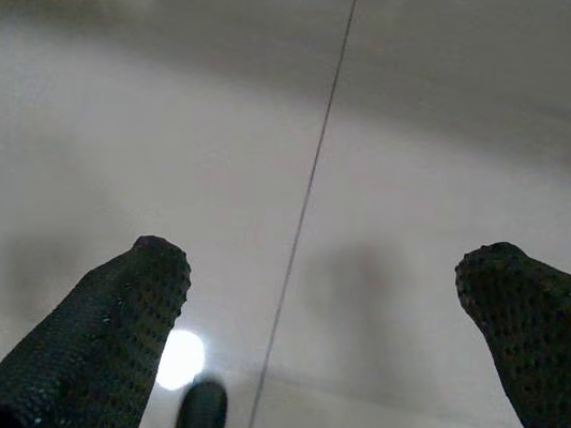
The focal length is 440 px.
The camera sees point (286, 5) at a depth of 0.811 m.
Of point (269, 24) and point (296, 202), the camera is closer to point (296, 202).
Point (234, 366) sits 0.586 m from the camera.
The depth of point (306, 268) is 0.635 m.
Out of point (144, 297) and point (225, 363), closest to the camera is point (144, 297).
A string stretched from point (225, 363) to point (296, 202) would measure 0.255 m.
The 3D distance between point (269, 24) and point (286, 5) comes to 0.050 m.
